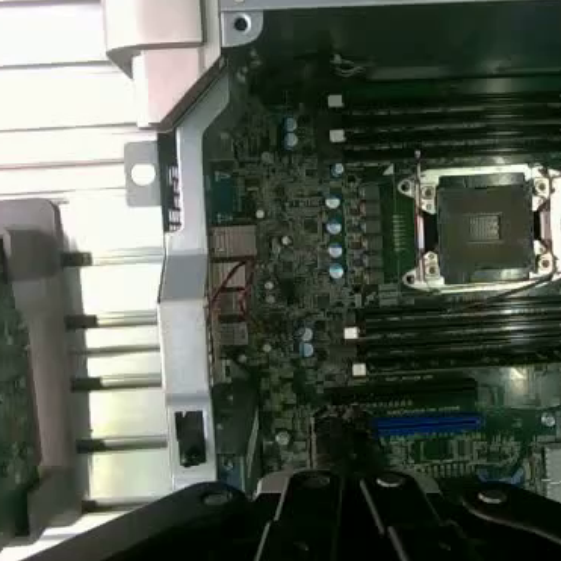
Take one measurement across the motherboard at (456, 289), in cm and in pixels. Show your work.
Actual size ≈ 24.2 cm
Edges: (455, 80), (458, 476)
Apparent size = √((458 − 455)² + (476 − 80)²) = 396 px
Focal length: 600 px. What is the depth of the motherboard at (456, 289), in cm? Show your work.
Depth = focal length × actual size ÷ apparent size = 600 × 24.2 ÷ 396 = 36.7 cm
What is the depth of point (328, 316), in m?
0.36
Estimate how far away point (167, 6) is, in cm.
20.5
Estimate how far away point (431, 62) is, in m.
0.33
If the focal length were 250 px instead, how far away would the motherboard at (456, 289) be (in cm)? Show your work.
Depth = focal length × actual size ÷ apparent size = 250 × 24.2 ÷ 396 = 15.3 cm
